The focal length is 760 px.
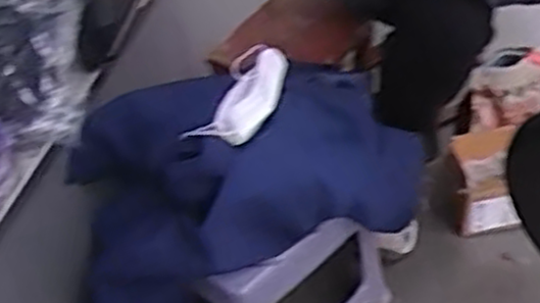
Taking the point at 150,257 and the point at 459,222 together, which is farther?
the point at 459,222

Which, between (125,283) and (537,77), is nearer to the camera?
(125,283)

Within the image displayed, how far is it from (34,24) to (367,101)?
456mm

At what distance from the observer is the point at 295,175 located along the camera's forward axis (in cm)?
90.9

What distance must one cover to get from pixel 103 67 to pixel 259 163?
0.257m

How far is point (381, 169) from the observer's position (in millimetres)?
986

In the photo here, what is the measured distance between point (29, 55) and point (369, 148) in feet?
1.454

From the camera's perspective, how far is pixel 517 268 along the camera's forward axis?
47.24 inches

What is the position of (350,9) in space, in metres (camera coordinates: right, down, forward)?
(0.131, -0.231, 1.230)

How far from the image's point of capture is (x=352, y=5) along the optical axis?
3.990 feet

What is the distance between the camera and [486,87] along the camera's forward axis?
1248mm

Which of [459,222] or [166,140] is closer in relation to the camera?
[166,140]

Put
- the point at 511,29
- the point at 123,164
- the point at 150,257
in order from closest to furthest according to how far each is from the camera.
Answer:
the point at 150,257 → the point at 123,164 → the point at 511,29

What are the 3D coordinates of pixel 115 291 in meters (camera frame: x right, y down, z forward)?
(-0.193, 0.175, 0.947)

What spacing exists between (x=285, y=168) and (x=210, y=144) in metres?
0.095

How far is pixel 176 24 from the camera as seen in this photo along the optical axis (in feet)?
6.372

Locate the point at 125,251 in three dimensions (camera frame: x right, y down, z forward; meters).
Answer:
(-0.174, 0.120, 0.911)

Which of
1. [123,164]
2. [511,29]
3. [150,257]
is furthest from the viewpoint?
[511,29]

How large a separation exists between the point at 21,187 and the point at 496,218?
0.759 meters

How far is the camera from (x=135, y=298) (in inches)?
37.60

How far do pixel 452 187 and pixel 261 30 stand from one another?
1.432 ft

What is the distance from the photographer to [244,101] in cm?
98.2

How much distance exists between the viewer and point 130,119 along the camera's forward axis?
101.0 cm
